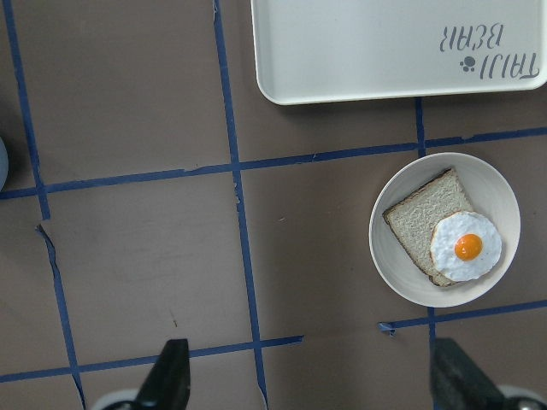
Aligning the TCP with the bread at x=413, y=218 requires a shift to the right.
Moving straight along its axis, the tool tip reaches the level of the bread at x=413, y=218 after 34.8 cm.
